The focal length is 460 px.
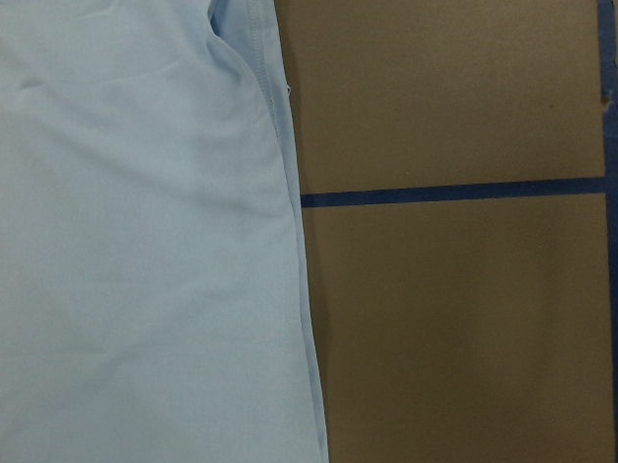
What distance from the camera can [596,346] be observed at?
0.28m

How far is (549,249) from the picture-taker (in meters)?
0.29

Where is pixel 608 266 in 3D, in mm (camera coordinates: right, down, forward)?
(184, 21, 281)

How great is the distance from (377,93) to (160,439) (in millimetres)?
305

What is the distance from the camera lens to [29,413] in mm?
381

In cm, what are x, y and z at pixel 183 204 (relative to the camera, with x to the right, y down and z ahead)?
(-9.6, -2.0, 34.8)

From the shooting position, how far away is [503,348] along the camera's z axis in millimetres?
295

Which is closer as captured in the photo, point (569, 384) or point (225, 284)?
point (569, 384)

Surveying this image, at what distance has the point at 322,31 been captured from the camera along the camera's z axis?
1.081 feet

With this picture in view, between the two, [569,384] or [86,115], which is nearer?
[569,384]

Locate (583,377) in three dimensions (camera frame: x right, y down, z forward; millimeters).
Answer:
(170, 91, 283)

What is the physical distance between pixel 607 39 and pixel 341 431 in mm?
309

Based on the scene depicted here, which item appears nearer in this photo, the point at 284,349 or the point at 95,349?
the point at 284,349

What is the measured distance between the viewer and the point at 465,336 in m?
0.30

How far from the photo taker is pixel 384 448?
0.31 m

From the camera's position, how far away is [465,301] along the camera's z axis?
0.30 meters

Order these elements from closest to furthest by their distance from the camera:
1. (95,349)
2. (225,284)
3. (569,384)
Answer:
(569,384)
(225,284)
(95,349)

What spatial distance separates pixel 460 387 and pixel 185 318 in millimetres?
202

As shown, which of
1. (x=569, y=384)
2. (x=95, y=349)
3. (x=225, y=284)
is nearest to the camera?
(x=569, y=384)

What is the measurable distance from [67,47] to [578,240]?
1.366 feet

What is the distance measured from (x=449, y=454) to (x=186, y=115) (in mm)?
304

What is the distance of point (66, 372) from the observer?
37.3 cm

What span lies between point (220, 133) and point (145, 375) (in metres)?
0.20
